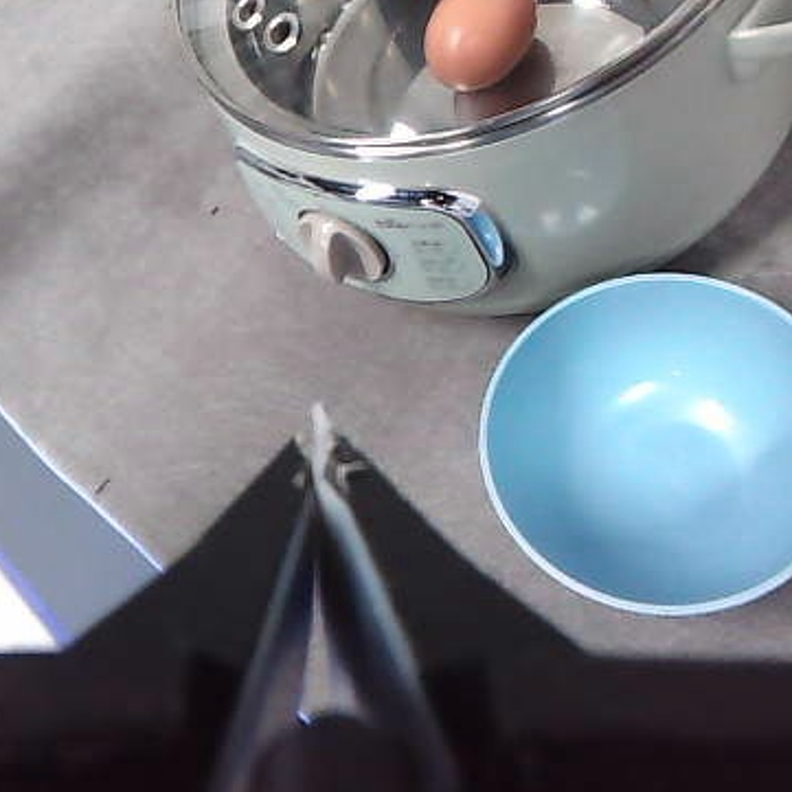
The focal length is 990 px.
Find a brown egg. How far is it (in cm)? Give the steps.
Location: (481, 25)
Edges: (436, 5), (524, 49)
Size in pixels = √((524 - 436)² + (49 - 5)²) = 98 px
Physical size ≈ 4.3 cm
Distance from the camera = focal length · physical size / size in pixels = 990 · 4.3 / 98 = 43.4 cm
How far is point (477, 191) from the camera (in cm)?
34.1
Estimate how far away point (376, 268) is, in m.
0.380
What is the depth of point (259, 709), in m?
0.087
